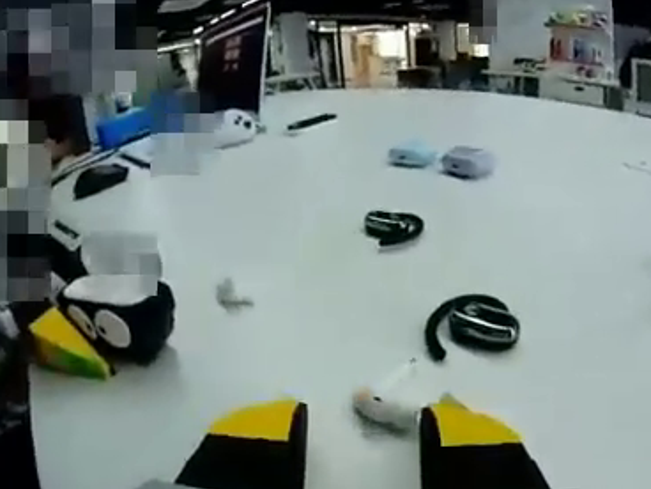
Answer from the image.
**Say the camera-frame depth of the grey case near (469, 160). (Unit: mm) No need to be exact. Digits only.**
337

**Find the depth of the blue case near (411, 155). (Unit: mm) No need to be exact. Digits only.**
385

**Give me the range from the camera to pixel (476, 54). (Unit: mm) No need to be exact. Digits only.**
4581

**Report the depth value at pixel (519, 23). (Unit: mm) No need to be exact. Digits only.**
3892

